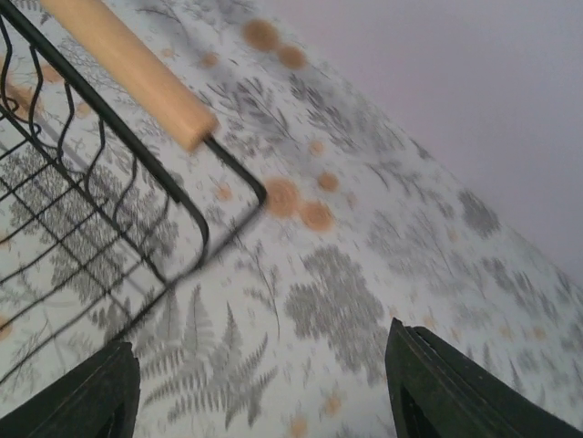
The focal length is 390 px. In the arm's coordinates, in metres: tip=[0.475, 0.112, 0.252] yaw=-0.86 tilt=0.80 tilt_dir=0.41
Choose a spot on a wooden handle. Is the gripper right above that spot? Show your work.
Wooden handle: at (153, 86)
Spot straight below the gripper: (179, 353)
Gap right in the image ≈ -0.033 m
Gap up in the image ≈ 0.098 m
Image right, in the arm's axes = (cos(yaw), sin(yaw)) = (cos(-0.86), sin(-0.86)) = (0.652, -0.758)
Image up, in the arm's axes = (-sin(yaw), cos(yaw)) = (0.758, 0.652)
Move = gap right × image right + gap up × image up = -0.033 × (0.652, -0.758) + 0.098 × (0.758, 0.652) = (0.053, 0.089) m
Goal = tip + move = (0.475, 0.112) + (0.053, 0.089) = (0.528, 0.201) m
Length of the move = √(0.053² + 0.089²) = 0.104 m
Lined up (within 0.02 m)? 0.104 ≥ 0.02, so no
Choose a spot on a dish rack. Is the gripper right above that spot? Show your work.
Dish rack: at (37, 154)
Spot straight below the gripper: (179, 353)
Gap right in the image ≈ -0.128 m
Gap up in the image ≈ 0.158 m
Image right, in the arm's axes = (cos(yaw), sin(yaw)) = (cos(-0.86), sin(-0.86)) = (0.652, -0.758)
Image up, in the arm's axes = (-sin(yaw), cos(yaw)) = (0.758, 0.652)
Move = gap right × image right + gap up × image up = -0.128 × (0.652, -0.758) + 0.158 × (0.758, 0.652) = (0.036, 0.200) m
Goal = tip + move = (0.475, 0.112) + (0.036, 0.200) = (0.511, 0.312) m
Length of the move = √(0.036² + 0.200²) = 0.203 m
Lined up (within 0.02 m)? 0.203 ≥ 0.02, so no
